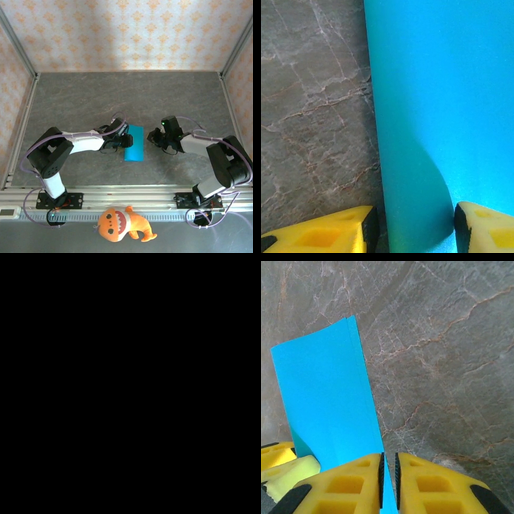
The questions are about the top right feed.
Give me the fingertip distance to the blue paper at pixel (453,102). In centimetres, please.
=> 4.9 cm.
